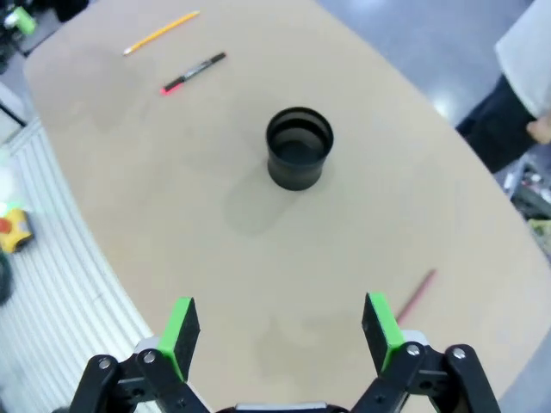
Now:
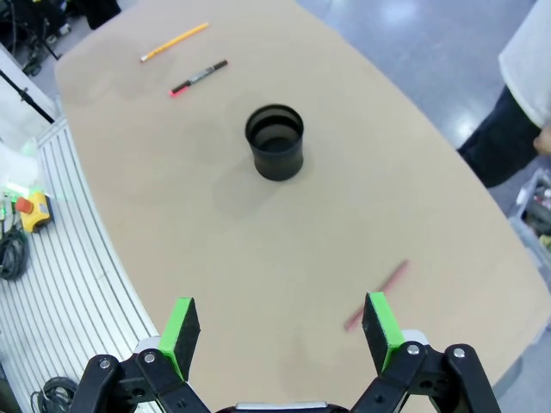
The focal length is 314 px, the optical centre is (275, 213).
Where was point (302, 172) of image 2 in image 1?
[322, 181]
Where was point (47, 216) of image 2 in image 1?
[28, 234]
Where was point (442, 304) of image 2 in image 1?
[466, 308]
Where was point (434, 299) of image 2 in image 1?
[458, 305]
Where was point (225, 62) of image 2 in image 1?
[223, 54]
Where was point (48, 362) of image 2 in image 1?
[48, 390]
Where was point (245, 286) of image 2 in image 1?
[269, 309]
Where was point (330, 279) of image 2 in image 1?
[358, 294]
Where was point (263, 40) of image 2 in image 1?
[263, 30]
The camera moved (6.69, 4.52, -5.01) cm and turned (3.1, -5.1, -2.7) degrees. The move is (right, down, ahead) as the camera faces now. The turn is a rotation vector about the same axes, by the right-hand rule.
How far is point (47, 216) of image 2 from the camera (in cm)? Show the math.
Match in image 1: (28, 234)
Lens distortion: too large to triangulate
Depth by eye: about 64.4 cm
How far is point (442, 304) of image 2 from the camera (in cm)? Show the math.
Match in image 1: (466, 308)
Lens distortion: too large to triangulate
Depth by eye: about 43.2 cm
